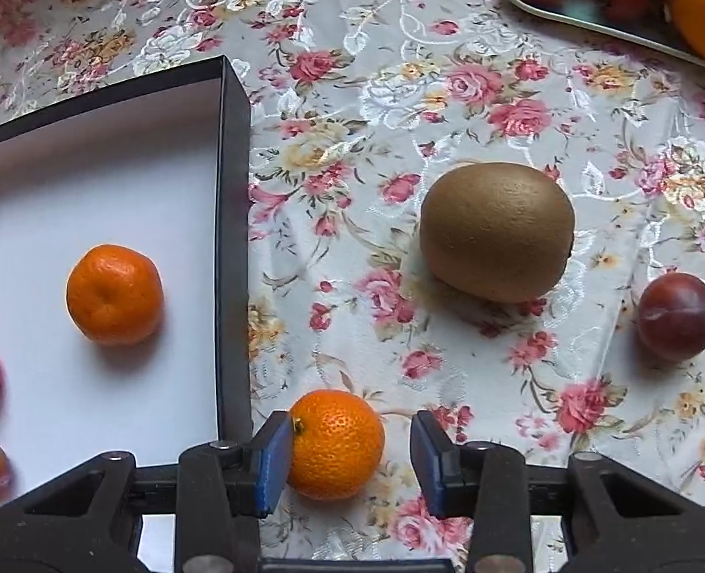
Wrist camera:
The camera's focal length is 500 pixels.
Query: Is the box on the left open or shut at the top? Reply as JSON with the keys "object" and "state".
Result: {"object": "box", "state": "open"}
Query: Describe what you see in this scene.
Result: Several fruits sit on a pale cloth printed with pink flowers, including a brown kiwi, a dark red round fruit and an orange citrus fruit near the gripper's jaws. On the left is a shallow box with a black rim and a white inside, holding another orange citrus fruit and partly visible reddish items at the photo's edge. Part of another container with fruit shows in the top right corner.
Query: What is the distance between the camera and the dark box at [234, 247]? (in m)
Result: 0.187
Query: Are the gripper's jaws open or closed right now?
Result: Open
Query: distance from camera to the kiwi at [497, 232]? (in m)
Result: 0.159
